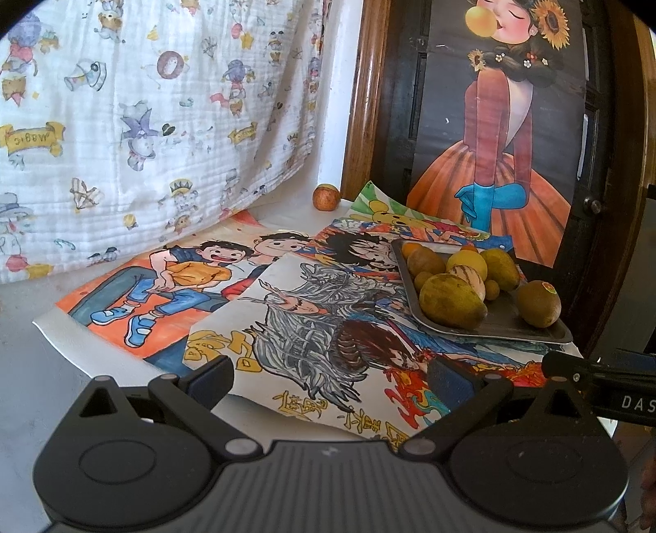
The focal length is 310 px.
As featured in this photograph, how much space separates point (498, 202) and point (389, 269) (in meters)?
0.71

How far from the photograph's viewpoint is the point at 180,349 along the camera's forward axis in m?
0.20

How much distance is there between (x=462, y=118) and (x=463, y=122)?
0.02 meters

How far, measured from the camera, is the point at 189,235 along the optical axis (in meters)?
0.38

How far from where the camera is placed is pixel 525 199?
84.4 centimetres

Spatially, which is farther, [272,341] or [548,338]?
[548,338]

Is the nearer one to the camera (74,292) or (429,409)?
(429,409)

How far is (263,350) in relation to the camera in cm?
20.8

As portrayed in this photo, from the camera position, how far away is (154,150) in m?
0.26

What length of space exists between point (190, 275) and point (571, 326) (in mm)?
1207

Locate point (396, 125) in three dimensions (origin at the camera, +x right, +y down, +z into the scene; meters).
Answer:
(0.220, -0.526, 0.892)

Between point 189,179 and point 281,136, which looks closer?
point 189,179

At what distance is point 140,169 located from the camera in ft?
0.82

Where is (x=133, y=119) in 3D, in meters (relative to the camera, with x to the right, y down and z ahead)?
(-0.193, -0.162, 0.220)

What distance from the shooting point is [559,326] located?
0.934 ft

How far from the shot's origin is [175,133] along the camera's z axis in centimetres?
27.8

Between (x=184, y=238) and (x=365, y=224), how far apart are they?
353 millimetres

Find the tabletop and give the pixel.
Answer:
(25, 369)
